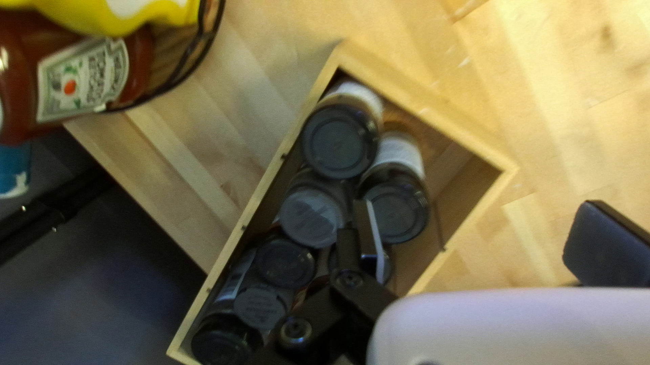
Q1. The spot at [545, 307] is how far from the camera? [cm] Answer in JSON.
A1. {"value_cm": 7.6}

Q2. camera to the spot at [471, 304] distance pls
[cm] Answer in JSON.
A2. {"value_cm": 7.7}

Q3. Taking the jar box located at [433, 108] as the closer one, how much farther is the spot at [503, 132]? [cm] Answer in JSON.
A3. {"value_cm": 5.6}

